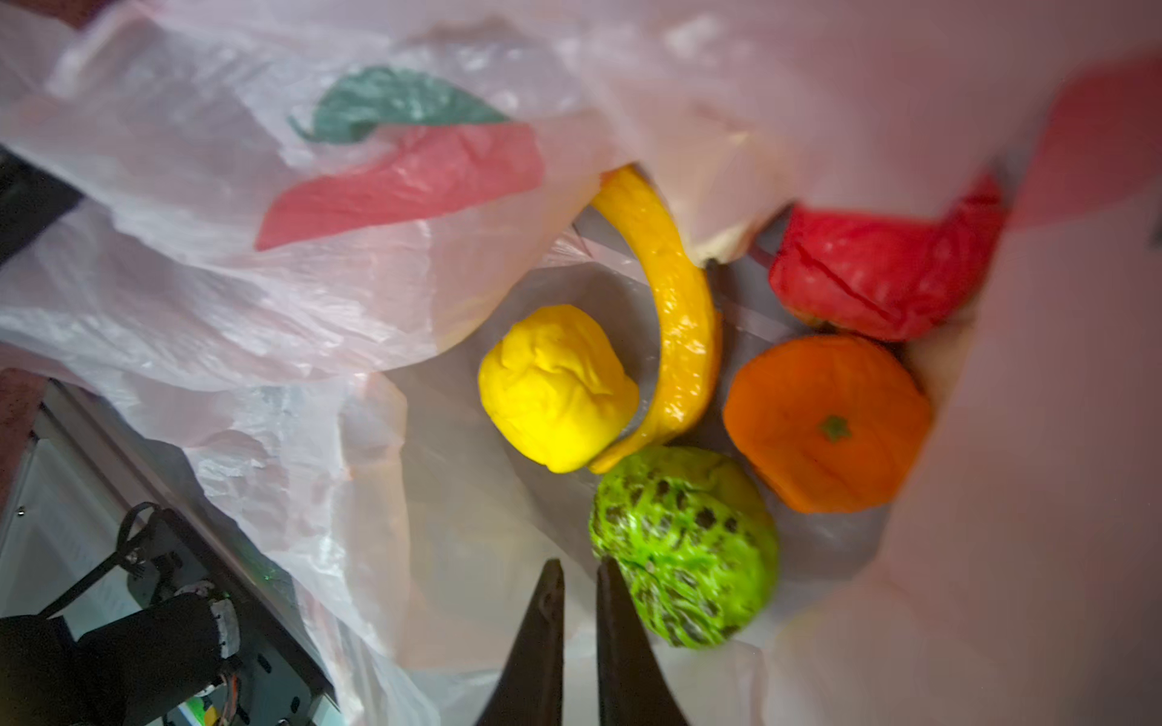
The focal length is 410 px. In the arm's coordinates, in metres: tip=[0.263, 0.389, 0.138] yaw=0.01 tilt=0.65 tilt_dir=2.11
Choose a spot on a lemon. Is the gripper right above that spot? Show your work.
Lemon: at (558, 391)
Going straight down, the gripper lands at: (629, 510)
Gap right in the image ≈ -0.027 m
Gap up in the image ≈ 0.041 m
Image right, in the arm's axes = (cos(yaw), sin(yaw)) = (cos(0.01), sin(0.01)) = (1.000, 0.010)
Image up, in the arm's axes = (-sin(yaw), cos(yaw)) = (-0.010, 1.000)
Move = gap right × image right + gap up × image up = -0.027 × (1.000, 0.010) + 0.041 × (-0.010, 1.000) = (-0.027, 0.041) m
Target = tip + move = (0.263, 0.389) + (-0.027, 0.041) = (0.236, 0.430) m
Length of the move = √((-0.027)² + 0.041²) = 0.049 m
Lined up (within 0.02 m)? 0.049 ≥ 0.02, so no
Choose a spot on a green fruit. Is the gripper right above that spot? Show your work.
Green fruit: at (684, 525)
Going straight down, the gripper lands at: (629, 510)
Gap right in the image ≈ 0.020 m
Gap up in the image ≈ -0.002 m
Image right, in the arm's axes = (cos(yaw), sin(yaw)) = (cos(0.01), sin(0.01)) = (1.000, 0.010)
Image up, in the arm's axes = (-sin(yaw), cos(yaw)) = (-0.010, 1.000)
Move = gap right × image right + gap up × image up = 0.020 × (1.000, 0.010) + (-0.002) × (-0.010, 1.000) = (0.020, -0.002) m
Target = tip + move = (0.263, 0.389) + (0.020, -0.002) = (0.283, 0.387) m
Length of the move = √(0.020² + (-0.002)²) = 0.02010 m
Lined up (within 0.02 m)? 0.02010 ≥ 0.02, so no
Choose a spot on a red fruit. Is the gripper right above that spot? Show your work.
Red fruit: at (877, 276)
Going straight down, the gripper lands at: (629, 510)
Gap right in the image ≈ 0.083 m
Gap up in the image ≈ 0.075 m
Image right, in the arm's axes = (cos(yaw), sin(yaw)) = (cos(0.01), sin(0.01)) = (1.000, 0.010)
Image up, in the arm's axes = (-sin(yaw), cos(yaw)) = (-0.010, 1.000)
Move = gap right × image right + gap up × image up = 0.083 × (1.000, 0.010) + 0.075 × (-0.010, 1.000) = (0.082, 0.076) m
Target = tip + move = (0.263, 0.389) + (0.082, 0.076) = (0.345, 0.465) m
Length of the move = √(0.082² + 0.076²) = 0.112 m
Lined up (within 0.02 m)? 0.112 ≥ 0.02, so no
